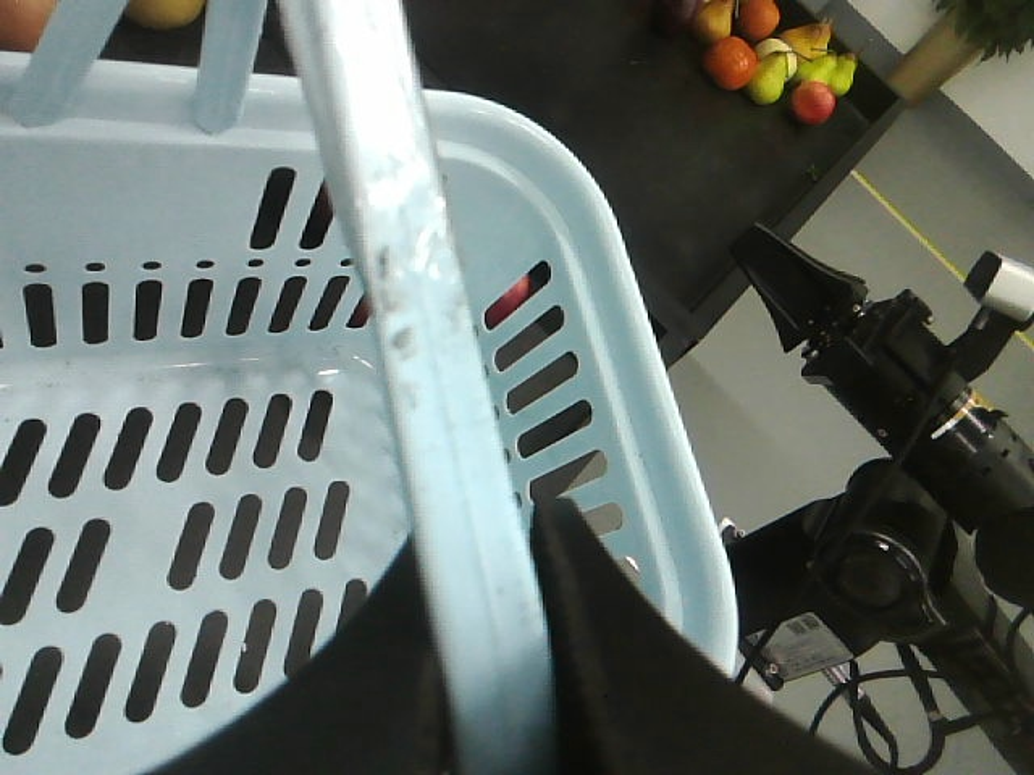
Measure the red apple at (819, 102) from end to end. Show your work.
True size ≈ 7.3 cm
Edge pixels: (792, 102), (836, 102)
Size in the image = 836 - 792 = 44 px
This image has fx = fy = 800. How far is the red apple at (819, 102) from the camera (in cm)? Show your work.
Distance from the camera = focal length · true size / size in the image = 800 · 7.3 / 44 = 132.7 cm
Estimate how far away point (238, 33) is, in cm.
18.5
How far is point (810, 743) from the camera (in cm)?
6.3
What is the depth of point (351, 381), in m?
0.340
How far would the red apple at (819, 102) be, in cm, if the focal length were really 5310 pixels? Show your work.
Distance from the camera = focal length · true size / size in the image = 5310 · 7.3 / 44 = 881.0 cm
